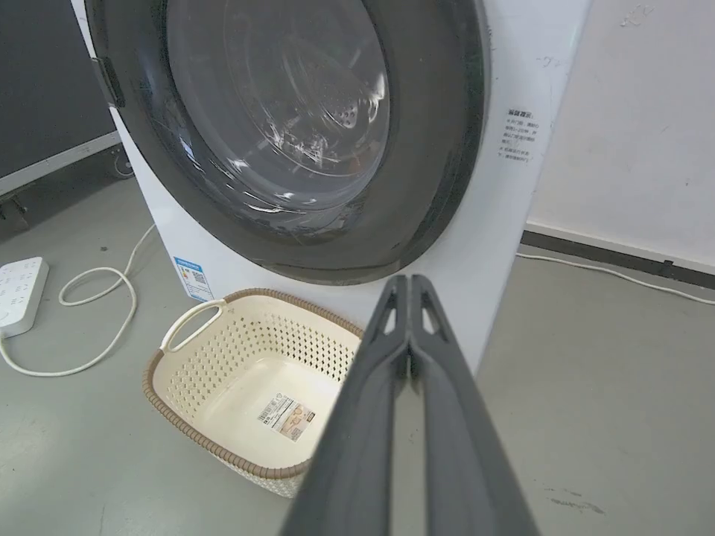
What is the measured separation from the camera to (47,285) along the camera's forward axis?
915mm

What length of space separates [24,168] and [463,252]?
1186mm

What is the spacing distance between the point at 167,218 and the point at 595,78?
867 millimetres

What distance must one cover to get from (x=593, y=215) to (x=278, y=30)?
0.802m

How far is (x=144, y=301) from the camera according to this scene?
2.806 feet

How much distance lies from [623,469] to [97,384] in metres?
0.905

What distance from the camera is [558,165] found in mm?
808

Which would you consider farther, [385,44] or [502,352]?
[502,352]

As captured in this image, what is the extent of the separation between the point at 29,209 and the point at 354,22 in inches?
52.01

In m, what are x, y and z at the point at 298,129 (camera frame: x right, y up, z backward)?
(-0.076, 0.178, -0.478)

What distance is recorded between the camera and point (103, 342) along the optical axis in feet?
2.531

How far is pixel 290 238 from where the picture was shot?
496 mm

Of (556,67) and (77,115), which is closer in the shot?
(556,67)

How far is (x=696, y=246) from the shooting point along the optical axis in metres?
0.757

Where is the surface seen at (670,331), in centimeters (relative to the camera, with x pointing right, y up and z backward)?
(68.0, -14.0, -71.1)

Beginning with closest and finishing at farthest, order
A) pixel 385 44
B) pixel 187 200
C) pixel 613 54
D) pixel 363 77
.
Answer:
pixel 385 44, pixel 363 77, pixel 187 200, pixel 613 54

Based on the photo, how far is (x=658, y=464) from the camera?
52.0cm

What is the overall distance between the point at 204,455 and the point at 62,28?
1.138m

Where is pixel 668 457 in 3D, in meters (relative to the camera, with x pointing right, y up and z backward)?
(0.503, -0.310, -0.524)

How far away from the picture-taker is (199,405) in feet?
2.046

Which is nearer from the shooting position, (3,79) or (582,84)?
(582,84)

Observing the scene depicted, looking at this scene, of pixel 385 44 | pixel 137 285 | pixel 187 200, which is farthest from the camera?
pixel 137 285

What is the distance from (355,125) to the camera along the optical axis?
0.431 metres
